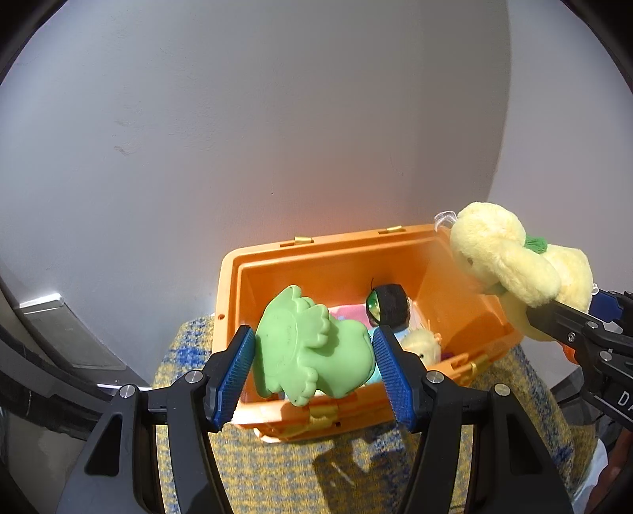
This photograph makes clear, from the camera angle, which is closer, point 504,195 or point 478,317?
point 478,317

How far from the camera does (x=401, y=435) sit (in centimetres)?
22.4

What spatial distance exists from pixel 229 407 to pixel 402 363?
0.214 ft

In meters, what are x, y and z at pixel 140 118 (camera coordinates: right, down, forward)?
(-0.223, -0.188, 0.209)

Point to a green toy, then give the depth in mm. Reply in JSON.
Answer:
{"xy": [313, 348], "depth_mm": 98}

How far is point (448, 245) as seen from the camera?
0.28 meters

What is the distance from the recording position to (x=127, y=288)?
38.5 centimetres

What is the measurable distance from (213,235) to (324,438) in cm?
31.3

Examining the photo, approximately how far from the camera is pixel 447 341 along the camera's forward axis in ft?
0.96

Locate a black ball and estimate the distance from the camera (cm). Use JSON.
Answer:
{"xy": [390, 305], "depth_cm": 29.9}

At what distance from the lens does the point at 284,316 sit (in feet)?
0.37

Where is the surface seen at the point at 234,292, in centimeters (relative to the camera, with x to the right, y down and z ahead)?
(-8.2, 2.8, 23.9)

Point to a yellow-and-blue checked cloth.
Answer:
[277, 475]

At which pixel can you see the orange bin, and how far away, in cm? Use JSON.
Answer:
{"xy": [230, 301], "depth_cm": 22.3}

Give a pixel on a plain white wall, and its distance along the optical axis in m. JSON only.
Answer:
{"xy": [237, 118], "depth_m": 0.238}

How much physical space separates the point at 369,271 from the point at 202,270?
26.4 centimetres

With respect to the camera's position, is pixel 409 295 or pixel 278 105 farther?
pixel 409 295

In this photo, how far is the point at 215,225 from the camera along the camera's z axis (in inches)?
12.83

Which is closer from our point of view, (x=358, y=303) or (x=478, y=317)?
(x=478, y=317)

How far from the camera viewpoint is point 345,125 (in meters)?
0.26

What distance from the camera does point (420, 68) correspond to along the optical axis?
20.6 centimetres

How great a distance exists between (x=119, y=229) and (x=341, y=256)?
1.152 ft
